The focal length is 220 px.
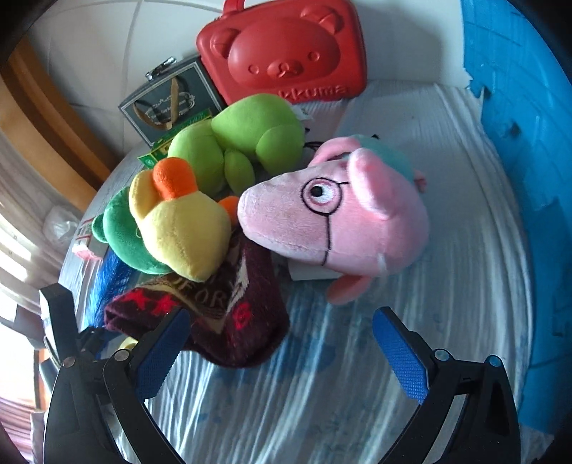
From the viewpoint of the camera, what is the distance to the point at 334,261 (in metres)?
0.12

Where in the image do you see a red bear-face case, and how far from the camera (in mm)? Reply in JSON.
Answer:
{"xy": [286, 53], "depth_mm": 263}

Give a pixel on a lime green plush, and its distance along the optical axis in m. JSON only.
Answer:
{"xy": [243, 142], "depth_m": 0.250}

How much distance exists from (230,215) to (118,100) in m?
0.70

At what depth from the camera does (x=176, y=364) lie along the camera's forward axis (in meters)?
0.21

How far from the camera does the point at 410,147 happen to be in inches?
10.26

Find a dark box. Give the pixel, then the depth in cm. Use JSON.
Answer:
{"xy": [167, 104], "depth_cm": 39.6}

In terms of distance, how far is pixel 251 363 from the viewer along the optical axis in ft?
0.39

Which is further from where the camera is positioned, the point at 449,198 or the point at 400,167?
the point at 449,198

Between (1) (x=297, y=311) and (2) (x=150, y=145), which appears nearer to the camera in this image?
(1) (x=297, y=311)

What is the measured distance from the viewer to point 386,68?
1.195 ft

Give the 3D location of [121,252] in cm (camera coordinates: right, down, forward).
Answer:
(-16.9, 1.4, 18.5)

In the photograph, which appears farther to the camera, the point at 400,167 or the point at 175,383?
the point at 175,383

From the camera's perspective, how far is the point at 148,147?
54.3cm

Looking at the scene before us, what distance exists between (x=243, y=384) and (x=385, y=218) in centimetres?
19.3

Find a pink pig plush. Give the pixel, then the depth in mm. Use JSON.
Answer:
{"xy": [336, 221], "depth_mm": 112}

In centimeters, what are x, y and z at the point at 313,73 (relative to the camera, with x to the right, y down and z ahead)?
(5.1, -28.6, 29.8)

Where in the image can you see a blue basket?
[518,178]

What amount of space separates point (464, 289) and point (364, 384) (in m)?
0.13

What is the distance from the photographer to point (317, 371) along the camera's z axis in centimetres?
17.0

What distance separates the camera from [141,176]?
154 millimetres

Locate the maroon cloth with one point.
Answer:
[222, 314]

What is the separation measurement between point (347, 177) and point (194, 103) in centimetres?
46.5
